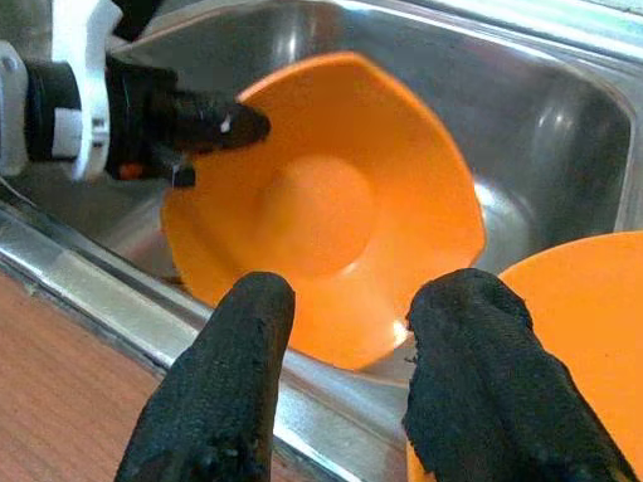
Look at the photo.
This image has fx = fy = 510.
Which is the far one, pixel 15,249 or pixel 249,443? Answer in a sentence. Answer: It's pixel 15,249.
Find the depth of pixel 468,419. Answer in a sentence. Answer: It's about 7.2 cm away.
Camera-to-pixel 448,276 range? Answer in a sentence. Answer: That's 10.1 cm.
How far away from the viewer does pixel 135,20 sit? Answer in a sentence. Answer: It's roughly 23.2 cm from the lens.
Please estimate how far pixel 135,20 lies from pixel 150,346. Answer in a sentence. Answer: I get 15.1 cm.
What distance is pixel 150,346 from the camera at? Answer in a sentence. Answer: It's 18.0 cm away.
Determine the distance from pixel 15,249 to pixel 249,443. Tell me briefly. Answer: Around 19.2 cm, point to point.
